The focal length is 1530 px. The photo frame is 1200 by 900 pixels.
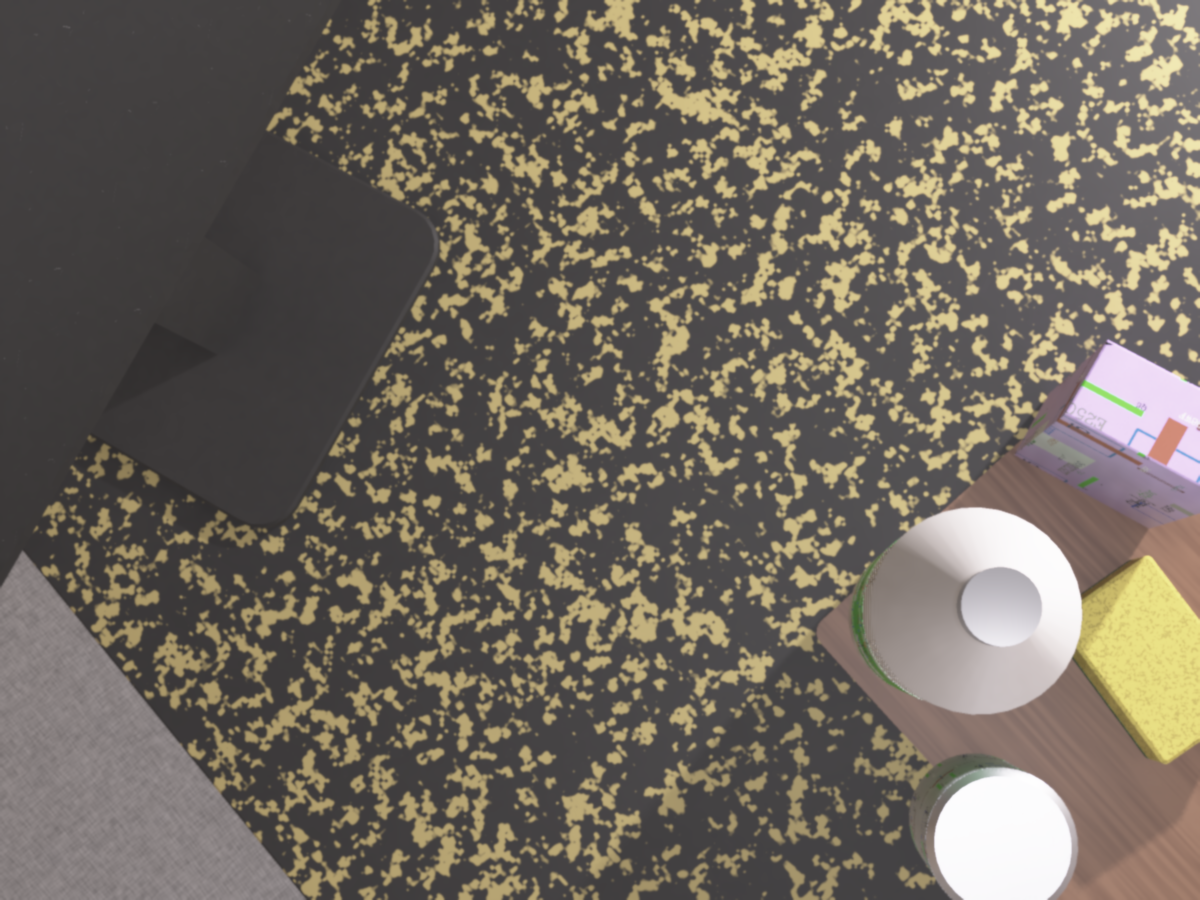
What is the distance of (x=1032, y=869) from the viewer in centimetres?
75.7

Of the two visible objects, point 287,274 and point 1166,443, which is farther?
point 287,274

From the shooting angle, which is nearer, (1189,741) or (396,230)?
(1189,741)

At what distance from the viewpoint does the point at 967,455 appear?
89.5 cm

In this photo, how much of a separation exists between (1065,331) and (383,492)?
1.367ft

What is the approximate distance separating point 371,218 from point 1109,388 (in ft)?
1.490

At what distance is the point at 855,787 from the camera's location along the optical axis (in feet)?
2.884

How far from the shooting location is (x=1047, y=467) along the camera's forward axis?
0.871 m

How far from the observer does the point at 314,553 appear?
0.933 metres

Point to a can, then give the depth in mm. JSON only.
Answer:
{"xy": [992, 831], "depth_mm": 761}

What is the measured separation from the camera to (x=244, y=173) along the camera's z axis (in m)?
0.958

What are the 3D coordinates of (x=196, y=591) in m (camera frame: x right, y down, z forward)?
(-0.247, 0.087, 0.939)

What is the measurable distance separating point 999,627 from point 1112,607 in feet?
0.946

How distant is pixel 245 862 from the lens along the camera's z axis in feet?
5.687

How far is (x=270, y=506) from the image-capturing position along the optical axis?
3.050ft

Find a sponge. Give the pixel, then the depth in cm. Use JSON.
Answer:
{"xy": [1143, 657], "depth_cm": 83.0}

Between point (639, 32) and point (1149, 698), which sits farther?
point (639, 32)

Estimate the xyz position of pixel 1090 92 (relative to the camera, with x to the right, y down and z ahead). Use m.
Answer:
(0.292, -0.213, 0.912)

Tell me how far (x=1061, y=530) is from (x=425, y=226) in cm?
41.9
